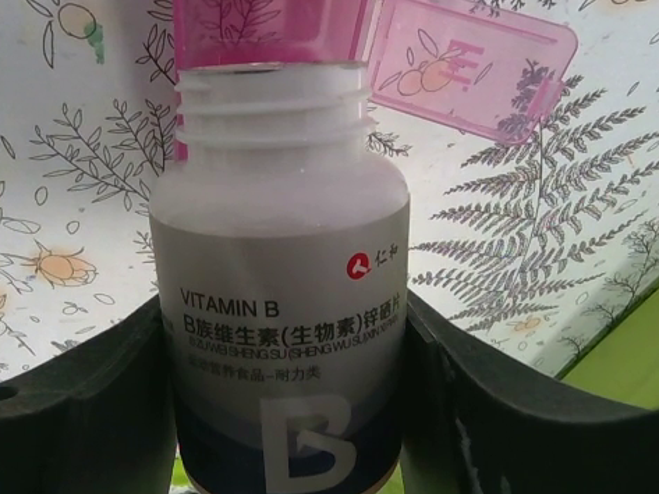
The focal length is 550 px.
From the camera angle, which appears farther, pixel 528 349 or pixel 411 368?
pixel 528 349

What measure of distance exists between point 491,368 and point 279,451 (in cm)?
4.0

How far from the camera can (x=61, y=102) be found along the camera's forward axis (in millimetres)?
131

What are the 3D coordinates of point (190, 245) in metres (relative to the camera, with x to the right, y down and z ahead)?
(-0.023, 0.000, 0.089)

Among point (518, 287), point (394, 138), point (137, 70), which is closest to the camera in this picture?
point (137, 70)

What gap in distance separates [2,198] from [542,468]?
0.499 ft

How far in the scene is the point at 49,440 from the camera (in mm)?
60

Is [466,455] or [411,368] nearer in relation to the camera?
[466,455]

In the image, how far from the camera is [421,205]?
0.195 metres

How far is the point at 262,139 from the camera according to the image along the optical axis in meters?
0.086

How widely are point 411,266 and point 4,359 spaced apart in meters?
0.166

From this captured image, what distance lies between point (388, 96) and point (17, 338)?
0.163 metres

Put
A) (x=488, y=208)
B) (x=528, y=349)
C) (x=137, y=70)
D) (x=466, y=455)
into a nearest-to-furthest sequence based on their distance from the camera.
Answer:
(x=466, y=455)
(x=137, y=70)
(x=488, y=208)
(x=528, y=349)

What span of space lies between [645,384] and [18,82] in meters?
0.291

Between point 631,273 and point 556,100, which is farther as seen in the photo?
point 631,273

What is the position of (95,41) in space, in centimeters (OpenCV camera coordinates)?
(-5.4, -4.8, 12.1)

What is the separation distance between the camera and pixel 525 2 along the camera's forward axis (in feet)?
0.461

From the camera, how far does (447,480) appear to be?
8.9 centimetres

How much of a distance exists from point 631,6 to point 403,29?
0.065 meters

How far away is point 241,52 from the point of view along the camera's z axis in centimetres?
11.5

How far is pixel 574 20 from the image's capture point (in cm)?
14.9

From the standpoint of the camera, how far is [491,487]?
69 millimetres

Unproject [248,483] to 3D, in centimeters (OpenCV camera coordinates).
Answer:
(-1.5, 4.4, 10.3)
